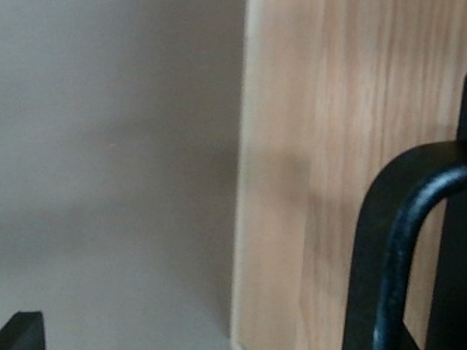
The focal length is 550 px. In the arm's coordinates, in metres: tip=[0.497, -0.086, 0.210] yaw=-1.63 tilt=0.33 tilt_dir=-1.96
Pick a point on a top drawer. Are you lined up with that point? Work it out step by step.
Top drawer: at (434, 56)
Going straight down, the gripper lands at: (120, 120)
Gap right in the image ≈ 0.072 m
Gap up in the image ≈ 0.068 m
Image right, in the arm's axes = (cos(yaw), sin(yaw)) = (cos(-1.63), sin(-1.63)) = (-0.059, -0.998)
Image up, in the arm's axes = (-sin(yaw), cos(yaw)) = (0.998, -0.059)
Move = gap right * image right + gap up * image up = 0.072 * (-0.059, -0.998) + 0.068 * (0.998, -0.059) = (0.064, -0.076) m
Target = tip + move = (0.497, -0.086) + (0.064, -0.076) = (0.561, -0.162) m
Length of the move = sqrt(0.064^2 + (-0.076)^2) = 0.099 m
Lined up (within 0.02 m)? 0.099 >= 0.02, so no
